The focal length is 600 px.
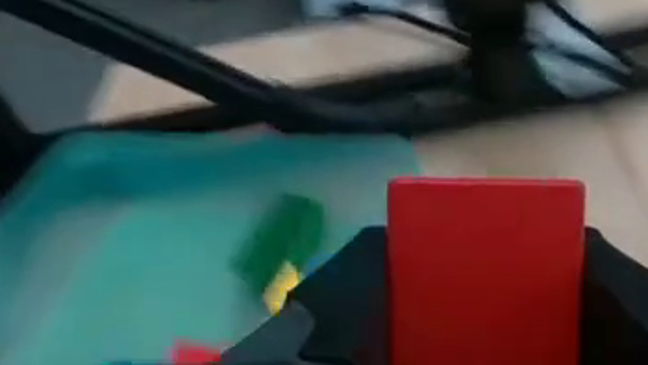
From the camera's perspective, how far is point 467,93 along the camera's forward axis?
17.55 inches

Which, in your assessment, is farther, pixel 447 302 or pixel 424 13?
pixel 424 13

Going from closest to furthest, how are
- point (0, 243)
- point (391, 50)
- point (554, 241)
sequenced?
point (554, 241) → point (0, 243) → point (391, 50)

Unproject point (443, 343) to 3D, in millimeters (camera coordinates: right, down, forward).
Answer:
(18, 24, 90)

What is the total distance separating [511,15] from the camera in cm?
38.3

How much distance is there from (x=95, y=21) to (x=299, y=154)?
146 mm

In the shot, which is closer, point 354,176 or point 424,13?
point 354,176

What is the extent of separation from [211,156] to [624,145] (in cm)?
28.8

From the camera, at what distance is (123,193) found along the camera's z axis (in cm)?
46.8

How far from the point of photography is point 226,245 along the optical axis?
16.63 inches

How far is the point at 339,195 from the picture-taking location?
16.37 inches

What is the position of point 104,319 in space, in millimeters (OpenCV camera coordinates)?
(-133, 84, 406)

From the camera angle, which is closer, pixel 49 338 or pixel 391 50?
pixel 49 338

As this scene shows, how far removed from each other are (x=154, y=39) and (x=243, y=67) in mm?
171

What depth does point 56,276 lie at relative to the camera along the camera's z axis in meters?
0.436

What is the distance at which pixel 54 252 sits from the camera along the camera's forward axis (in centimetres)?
43.8

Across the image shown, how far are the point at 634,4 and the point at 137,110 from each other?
1.462 feet

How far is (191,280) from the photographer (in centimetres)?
41.0

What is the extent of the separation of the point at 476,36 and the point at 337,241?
6.62 inches

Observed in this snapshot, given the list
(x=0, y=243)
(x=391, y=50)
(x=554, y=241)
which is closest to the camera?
(x=554, y=241)

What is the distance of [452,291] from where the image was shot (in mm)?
88

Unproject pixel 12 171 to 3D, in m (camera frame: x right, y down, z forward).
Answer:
(-0.210, -0.009, 0.453)

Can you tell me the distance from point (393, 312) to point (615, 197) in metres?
0.326
